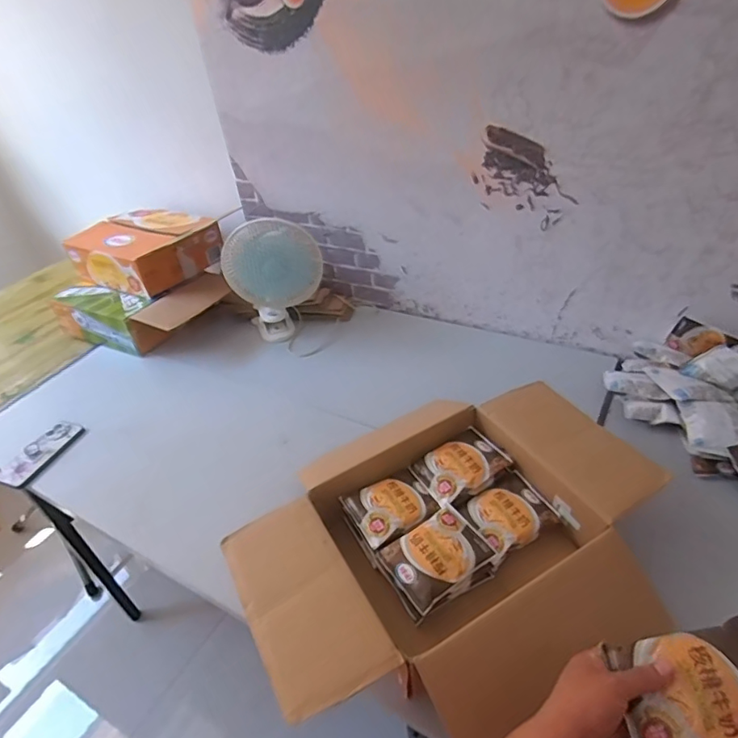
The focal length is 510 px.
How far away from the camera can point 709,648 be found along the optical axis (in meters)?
0.440

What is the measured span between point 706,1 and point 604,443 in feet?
2.058

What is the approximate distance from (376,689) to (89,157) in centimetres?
153.0

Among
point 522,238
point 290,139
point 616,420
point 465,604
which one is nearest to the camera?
point 465,604

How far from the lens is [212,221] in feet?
4.401

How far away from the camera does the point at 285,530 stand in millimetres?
696

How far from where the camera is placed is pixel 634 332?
3.335 ft

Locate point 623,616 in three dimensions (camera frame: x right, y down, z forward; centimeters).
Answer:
(30.6, 29.7, 61.6)

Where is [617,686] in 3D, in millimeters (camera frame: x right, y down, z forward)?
(205, 262, 423)

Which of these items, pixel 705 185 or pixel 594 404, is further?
pixel 594 404

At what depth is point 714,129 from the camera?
0.783 metres

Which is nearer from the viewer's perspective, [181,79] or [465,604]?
[465,604]

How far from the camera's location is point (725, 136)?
30.75 inches

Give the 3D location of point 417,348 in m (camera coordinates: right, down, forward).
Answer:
(0.117, -0.049, 1.232)

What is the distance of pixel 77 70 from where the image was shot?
1305mm

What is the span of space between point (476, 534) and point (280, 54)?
100.7 cm

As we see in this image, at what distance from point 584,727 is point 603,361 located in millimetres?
817

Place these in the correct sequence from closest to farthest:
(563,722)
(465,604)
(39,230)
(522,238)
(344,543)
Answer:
(563,722)
(465,604)
(344,543)
(522,238)
(39,230)

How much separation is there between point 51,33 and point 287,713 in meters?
1.561

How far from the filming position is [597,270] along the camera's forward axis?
3.305 ft

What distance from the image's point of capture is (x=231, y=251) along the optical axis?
111.2cm

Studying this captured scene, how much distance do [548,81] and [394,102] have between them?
11.78 inches

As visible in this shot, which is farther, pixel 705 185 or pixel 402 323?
pixel 402 323
